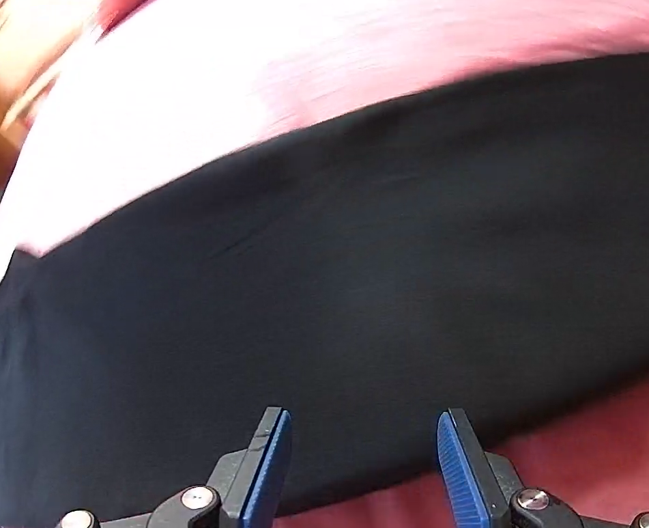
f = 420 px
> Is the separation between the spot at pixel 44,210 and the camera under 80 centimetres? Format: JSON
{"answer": true}
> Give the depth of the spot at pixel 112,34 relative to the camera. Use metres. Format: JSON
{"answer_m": 0.810}
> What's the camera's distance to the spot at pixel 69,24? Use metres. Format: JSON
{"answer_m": 1.307}
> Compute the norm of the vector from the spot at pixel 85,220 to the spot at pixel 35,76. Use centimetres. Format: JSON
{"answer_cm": 170.5}
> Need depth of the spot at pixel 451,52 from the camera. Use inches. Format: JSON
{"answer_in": 9.4}
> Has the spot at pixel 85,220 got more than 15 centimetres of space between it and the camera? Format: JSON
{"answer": true}
